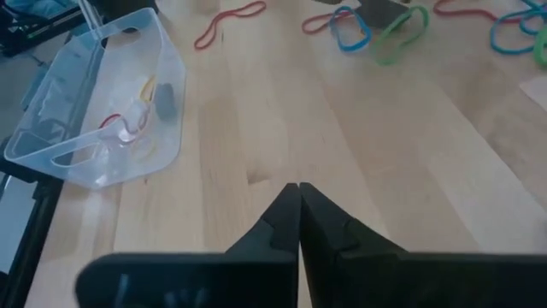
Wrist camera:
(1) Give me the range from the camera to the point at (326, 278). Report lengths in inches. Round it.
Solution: Its depth is about 3 inches.
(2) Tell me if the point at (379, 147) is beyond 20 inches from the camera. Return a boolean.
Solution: false
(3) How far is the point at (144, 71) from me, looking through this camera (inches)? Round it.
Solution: Maybe 17 inches.
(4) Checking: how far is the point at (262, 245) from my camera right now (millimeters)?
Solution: I'd estimate 61 millimeters.
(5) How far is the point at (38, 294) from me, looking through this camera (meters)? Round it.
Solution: The point at (38, 294) sits about 0.26 meters away.
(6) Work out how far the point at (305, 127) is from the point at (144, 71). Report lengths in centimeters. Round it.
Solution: The distance is about 29 centimeters.
